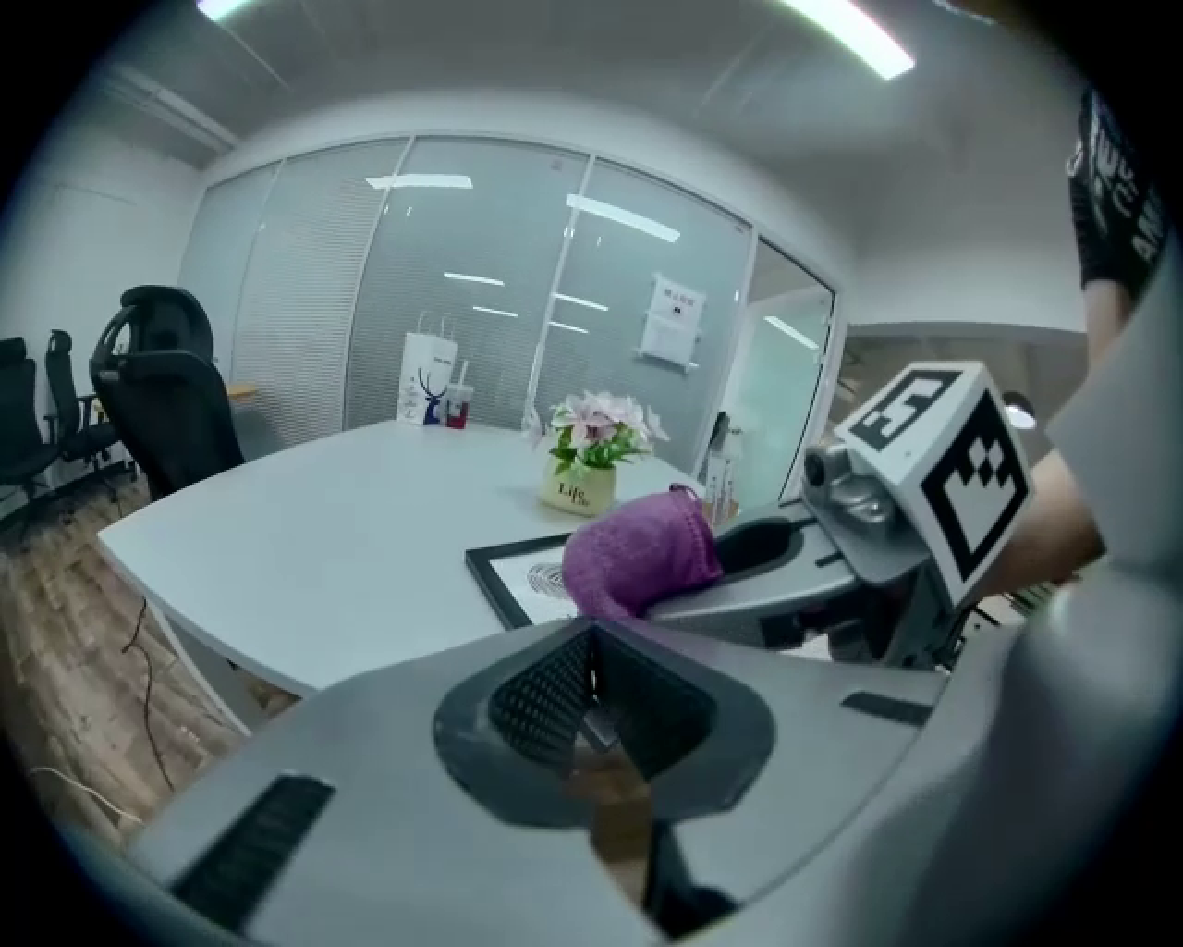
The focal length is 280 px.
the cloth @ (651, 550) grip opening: 5.1 cm
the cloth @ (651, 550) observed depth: 12.8 cm
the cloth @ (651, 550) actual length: 7.7 cm
